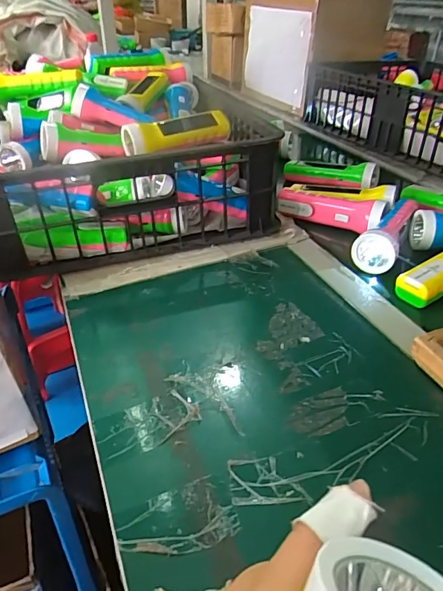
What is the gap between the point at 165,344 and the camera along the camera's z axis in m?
0.465

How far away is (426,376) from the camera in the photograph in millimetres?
415

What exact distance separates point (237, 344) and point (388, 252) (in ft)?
0.808

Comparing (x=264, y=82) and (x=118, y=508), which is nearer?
(x=118, y=508)

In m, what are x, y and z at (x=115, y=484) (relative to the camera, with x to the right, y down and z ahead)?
(-0.079, 0.141, 0.340)

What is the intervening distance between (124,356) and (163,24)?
2435 mm

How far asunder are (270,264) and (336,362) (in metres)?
0.189

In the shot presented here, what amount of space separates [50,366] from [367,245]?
3.329 feet

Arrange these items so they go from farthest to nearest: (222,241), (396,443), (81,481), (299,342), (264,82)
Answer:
(264,82)
(81,481)
(222,241)
(299,342)
(396,443)

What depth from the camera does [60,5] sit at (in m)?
1.580

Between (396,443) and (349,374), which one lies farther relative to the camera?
(349,374)

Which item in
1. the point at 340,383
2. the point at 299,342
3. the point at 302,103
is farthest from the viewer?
the point at 302,103

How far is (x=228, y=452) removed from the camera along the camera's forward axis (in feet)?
1.168

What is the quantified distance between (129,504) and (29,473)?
0.303m

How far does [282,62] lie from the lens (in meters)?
1.355

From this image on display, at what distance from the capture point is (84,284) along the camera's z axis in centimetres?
55.5

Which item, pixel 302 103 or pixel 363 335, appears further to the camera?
pixel 302 103

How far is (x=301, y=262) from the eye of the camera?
1.927 feet

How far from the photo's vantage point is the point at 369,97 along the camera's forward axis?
0.921 meters

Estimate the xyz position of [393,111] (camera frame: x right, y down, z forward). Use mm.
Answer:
(329, -352, 871)

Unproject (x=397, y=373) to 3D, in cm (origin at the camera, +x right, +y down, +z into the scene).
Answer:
(16.3, 7.2, 42.0)

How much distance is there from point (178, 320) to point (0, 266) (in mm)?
243

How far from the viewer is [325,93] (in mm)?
1029
